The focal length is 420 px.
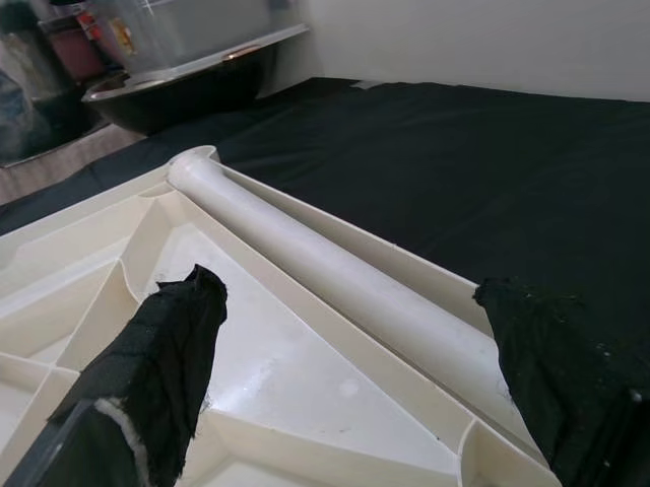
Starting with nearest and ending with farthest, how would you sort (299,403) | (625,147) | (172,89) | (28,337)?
(299,403) < (28,337) < (625,147) < (172,89)

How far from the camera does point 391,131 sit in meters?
0.467

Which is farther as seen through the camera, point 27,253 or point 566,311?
point 27,253

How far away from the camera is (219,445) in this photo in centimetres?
16.6

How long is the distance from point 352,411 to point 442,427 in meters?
0.038

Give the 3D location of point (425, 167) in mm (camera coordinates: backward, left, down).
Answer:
(-374, -88, -69)

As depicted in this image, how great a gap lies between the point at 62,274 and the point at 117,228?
0.058m

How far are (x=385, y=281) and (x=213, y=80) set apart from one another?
585 mm

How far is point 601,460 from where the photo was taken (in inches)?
2.47

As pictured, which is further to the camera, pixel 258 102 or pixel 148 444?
pixel 258 102

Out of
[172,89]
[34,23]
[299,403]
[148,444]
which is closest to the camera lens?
[148,444]

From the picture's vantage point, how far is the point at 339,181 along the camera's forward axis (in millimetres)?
388

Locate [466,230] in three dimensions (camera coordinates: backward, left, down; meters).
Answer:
(-0.278, -0.094, -0.009)

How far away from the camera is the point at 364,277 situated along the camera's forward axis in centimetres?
21.1

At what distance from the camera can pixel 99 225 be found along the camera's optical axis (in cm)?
37.2

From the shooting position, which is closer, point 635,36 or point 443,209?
point 443,209

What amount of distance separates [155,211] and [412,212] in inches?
8.46

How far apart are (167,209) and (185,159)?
6.1 cm

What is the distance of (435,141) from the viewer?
0.416 metres

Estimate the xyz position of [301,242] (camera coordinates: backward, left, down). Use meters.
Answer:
(-0.248, 0.016, -0.001)

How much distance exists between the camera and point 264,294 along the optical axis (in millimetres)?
248

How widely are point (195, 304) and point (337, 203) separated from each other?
27.1cm

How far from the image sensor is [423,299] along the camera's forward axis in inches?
7.60
